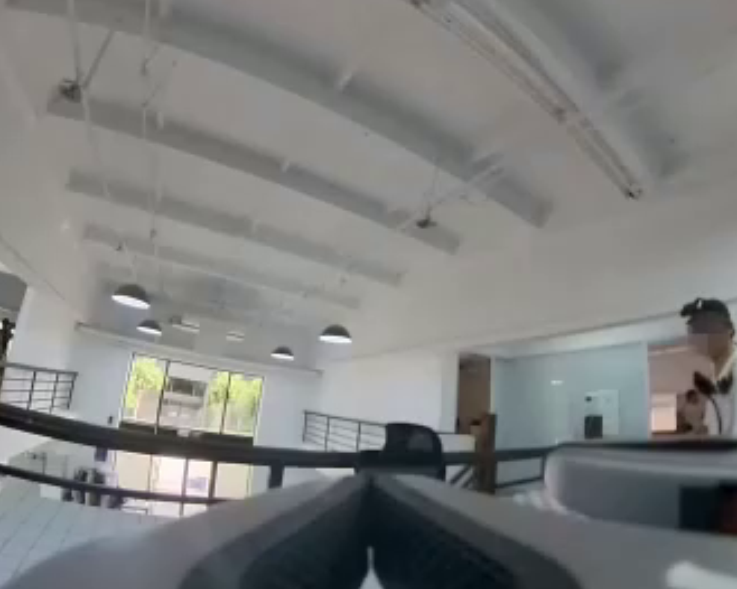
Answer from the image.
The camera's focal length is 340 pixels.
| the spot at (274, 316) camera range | 672.4 cm. |
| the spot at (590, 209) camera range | 362.8 cm. |
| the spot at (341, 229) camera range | 473.9 cm. |
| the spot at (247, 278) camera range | 572.1 cm. |
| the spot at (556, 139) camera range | 280.5 cm. |
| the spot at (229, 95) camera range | 276.1 cm. |
